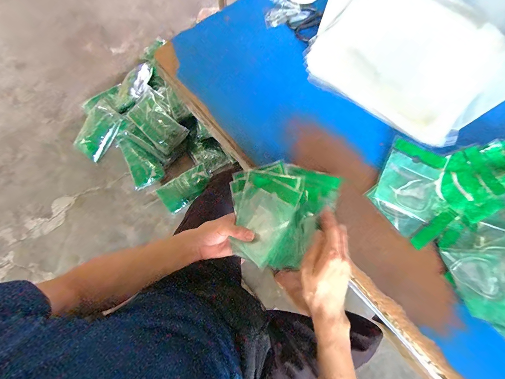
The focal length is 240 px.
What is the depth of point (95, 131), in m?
1.200
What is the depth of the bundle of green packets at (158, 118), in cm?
115.2
